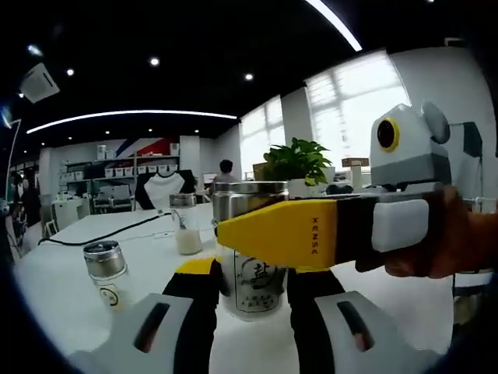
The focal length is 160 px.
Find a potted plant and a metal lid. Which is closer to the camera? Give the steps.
Potted plant: pixel (298, 163), depth ≈ 82.5 cm
Metal lid: pixel (179, 200), depth ≈ 27.8 cm
Depths: 27.8 < 82.5
Closer to the camera: metal lid
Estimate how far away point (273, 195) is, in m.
0.077
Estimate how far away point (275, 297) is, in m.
0.083
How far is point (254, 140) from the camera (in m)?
3.862
